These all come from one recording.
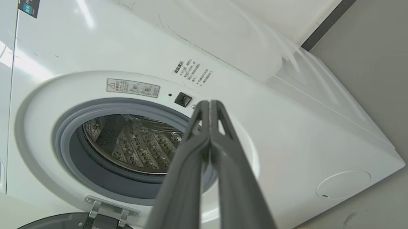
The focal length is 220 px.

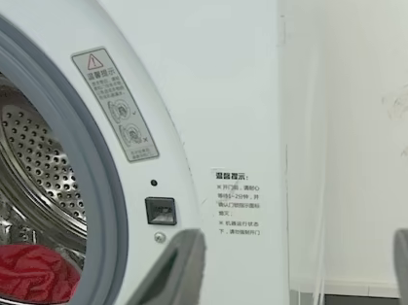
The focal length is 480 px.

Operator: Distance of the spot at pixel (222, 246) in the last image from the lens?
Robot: 34.5 centimetres
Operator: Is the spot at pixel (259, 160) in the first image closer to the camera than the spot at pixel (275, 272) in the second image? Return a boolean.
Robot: false
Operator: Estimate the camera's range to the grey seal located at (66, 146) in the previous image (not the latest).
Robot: 44.4 centimetres
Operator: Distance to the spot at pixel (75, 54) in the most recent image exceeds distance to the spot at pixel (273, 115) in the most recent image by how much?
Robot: 5.0 centimetres
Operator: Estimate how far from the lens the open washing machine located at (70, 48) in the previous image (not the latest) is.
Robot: 28.5 centimetres
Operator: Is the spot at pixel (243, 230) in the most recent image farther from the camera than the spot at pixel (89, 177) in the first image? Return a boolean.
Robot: false
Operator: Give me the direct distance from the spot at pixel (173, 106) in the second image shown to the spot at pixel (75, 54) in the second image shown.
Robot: 8.3 centimetres
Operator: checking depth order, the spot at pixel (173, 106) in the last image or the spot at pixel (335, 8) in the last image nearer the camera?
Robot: the spot at pixel (173, 106) in the last image
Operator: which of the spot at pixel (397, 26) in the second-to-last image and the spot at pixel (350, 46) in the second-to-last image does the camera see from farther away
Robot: the spot at pixel (350, 46) in the second-to-last image
